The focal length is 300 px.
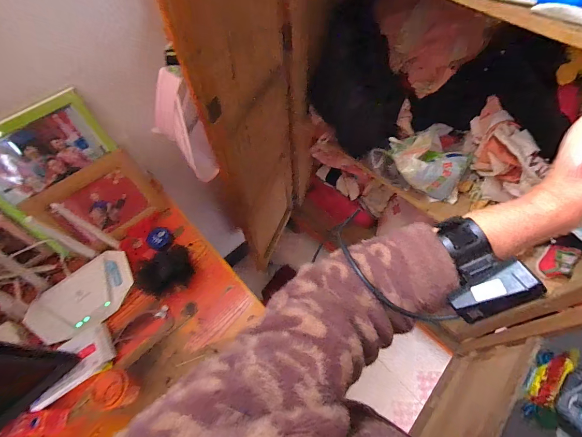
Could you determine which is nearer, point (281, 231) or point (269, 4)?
point (269, 4)

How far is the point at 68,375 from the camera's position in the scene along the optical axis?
0.516m

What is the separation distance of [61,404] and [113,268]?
0.803 ft

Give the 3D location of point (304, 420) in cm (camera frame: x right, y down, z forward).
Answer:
(0.8, 12.8, 19.0)

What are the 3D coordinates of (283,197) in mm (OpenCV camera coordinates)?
(-31, -88, 1226)

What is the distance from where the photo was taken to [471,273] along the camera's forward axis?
28.0cm

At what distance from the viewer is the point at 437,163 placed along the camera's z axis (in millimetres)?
759

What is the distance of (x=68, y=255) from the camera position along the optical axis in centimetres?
64.2

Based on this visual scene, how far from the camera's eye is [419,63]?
0.800m

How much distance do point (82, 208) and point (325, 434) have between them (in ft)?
2.120

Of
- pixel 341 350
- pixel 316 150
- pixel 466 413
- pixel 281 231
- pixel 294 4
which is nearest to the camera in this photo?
pixel 341 350

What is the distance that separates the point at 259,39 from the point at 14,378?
2.535 feet

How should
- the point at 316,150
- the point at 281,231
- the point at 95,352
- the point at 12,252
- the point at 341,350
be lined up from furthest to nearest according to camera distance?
the point at 281,231 > the point at 316,150 > the point at 12,252 > the point at 95,352 > the point at 341,350

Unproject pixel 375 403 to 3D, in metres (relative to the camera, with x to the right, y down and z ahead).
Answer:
(0.330, 0.718, 1.163)

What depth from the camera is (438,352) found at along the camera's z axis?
122.3 centimetres

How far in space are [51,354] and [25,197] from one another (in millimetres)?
307

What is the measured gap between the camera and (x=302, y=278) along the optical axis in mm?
300

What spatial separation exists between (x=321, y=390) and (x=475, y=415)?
782 mm

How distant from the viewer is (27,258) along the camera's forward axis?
2.080 feet

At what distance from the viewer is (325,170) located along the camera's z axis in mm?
1154

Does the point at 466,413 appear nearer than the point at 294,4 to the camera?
No

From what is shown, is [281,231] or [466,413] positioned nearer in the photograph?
[466,413]

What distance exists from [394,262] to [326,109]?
2.440ft
